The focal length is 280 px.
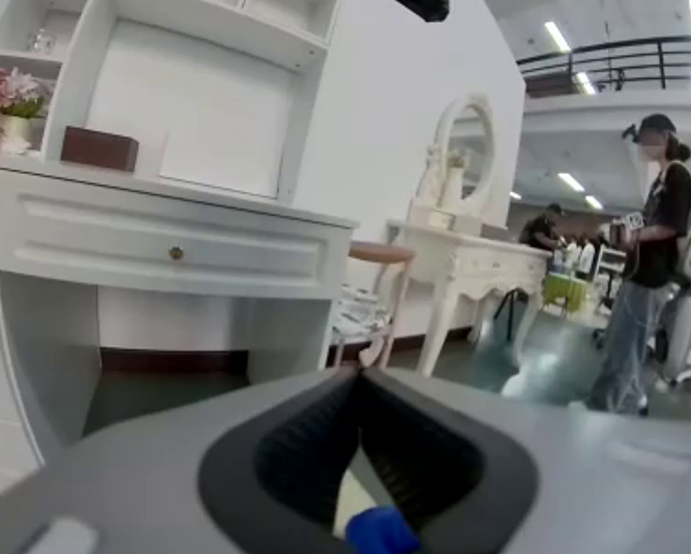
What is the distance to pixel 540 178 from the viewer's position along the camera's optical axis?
460.2 centimetres

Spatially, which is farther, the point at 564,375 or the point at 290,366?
the point at 564,375

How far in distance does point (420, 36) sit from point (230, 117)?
40.68 inches

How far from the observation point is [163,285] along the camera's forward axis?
0.390 meters

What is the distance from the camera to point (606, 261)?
4453 millimetres

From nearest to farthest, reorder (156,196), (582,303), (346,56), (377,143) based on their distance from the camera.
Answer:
(156,196), (346,56), (377,143), (582,303)

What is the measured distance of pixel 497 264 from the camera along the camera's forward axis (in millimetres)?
1140

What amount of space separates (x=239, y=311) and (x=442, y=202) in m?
1.124

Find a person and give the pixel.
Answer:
(651, 257)

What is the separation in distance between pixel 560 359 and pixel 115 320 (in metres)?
2.805

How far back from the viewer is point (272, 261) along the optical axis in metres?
0.468

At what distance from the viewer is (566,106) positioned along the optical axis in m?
2.597

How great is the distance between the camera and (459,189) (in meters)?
1.352

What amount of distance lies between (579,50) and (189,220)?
16.659ft

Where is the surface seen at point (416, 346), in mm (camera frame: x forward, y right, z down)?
(1777, 458, 458)

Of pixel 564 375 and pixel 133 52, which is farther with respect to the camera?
pixel 564 375

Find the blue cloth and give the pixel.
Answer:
[381, 553]

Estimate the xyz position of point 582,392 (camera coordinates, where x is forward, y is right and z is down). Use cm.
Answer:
(141.3, 149.0, 79.9)

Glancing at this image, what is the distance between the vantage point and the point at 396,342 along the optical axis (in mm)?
1659
